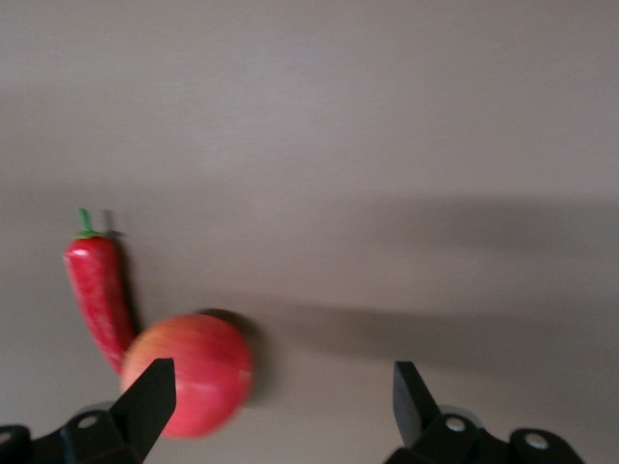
Quick one: depth of the chili?
a. 16.8 cm
b. 26.6 cm
b
Quick one: depth of the apple?
a. 15.4 cm
b. 10.9 cm
c. 21.6 cm
c
Report the longest visible dimension of the chili.
a. 17.9 cm
b. 27.5 cm
c. 11.6 cm
c
